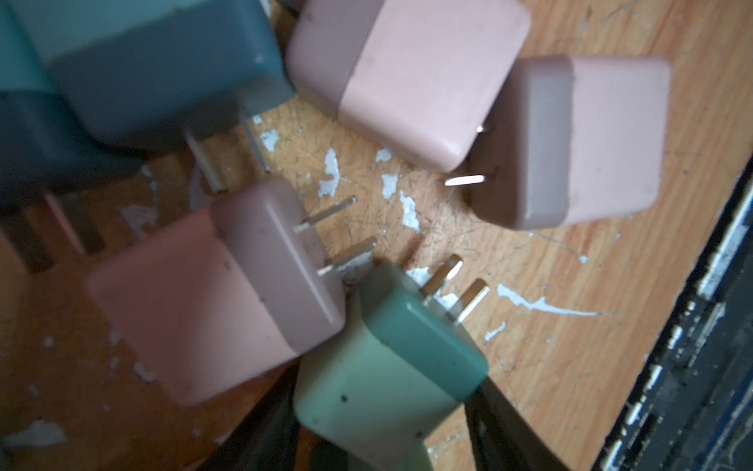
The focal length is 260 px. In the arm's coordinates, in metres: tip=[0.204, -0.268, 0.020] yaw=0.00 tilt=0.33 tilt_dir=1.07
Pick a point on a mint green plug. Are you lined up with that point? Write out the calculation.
Mint green plug: at (366, 391)
Going straight down, the gripper lands at: (379, 368)
Error right in the image ≈ -0.008 m
Error up in the image ≈ 0.013 m (measured parallel to the ground, though from here the point appears below the landing spot)
Image right, in the arm's axes = (cos(yaw), sin(yaw)) = (cos(0.00), sin(0.00)) = (1.000, 0.000)
Image up, in the arm's axes = (-sin(yaw), cos(yaw)) = (0.000, 1.000)
Move = error right * image right + error up * image up = -0.008 * (1.000, 0.000) + 0.013 * (0.000, 1.000) = (-0.008, 0.013) m
New position = tip + move = (0.204, -0.268) + (-0.008, 0.013) = (0.196, -0.255) m
Length of the move = sqrt((-0.008)^2 + 0.013^2) = 0.015 m
Lined up (within 0.02 m)? 0.015 < 0.02, so yes
